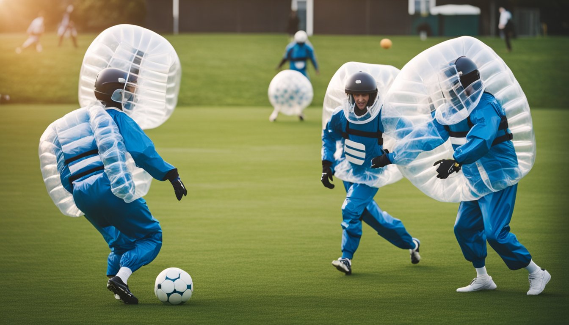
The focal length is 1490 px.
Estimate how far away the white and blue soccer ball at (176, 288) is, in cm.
1182.0
